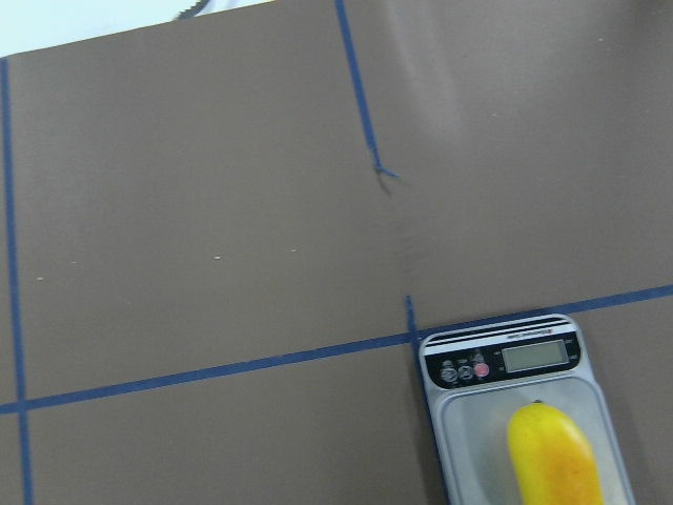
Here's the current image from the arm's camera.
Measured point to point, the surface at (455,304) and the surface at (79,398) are 15.2 inches apart.
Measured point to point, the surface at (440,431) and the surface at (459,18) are 17.0 inches apart.
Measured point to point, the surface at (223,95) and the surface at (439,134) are 9.4 inches apart.
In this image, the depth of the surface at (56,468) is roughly 18.7 inches.
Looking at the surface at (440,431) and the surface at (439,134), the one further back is the surface at (439,134).
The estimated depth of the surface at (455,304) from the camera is 18.8 inches.
